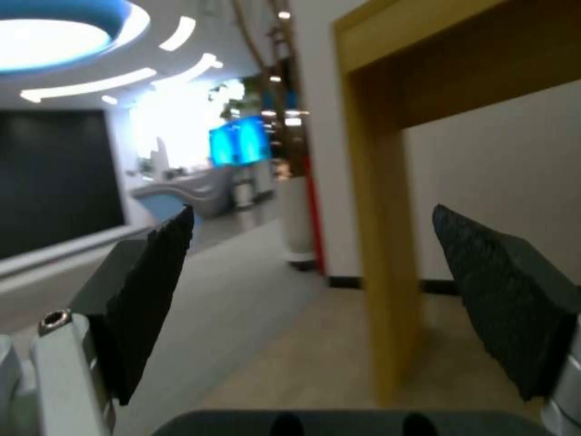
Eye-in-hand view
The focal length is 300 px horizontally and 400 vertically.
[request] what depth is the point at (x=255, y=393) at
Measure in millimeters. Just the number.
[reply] 935
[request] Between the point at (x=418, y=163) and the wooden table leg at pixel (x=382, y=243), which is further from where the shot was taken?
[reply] point at (x=418, y=163)
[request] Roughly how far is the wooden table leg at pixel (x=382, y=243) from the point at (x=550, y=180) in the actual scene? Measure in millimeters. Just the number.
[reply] 666
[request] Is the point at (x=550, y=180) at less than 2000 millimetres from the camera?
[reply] Yes.
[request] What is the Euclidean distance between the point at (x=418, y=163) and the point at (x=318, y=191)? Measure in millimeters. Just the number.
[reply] 500
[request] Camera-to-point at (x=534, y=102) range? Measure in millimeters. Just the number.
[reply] 952
